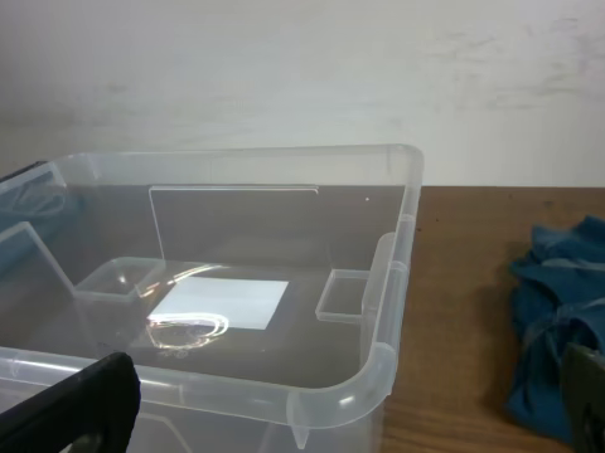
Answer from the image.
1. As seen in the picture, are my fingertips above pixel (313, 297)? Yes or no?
No.
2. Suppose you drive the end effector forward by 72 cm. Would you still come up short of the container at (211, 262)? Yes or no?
no
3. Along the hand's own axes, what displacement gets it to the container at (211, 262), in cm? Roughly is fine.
It's 14 cm to the left, 16 cm down and 34 cm forward.
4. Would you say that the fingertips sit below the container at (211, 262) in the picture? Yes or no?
Yes.
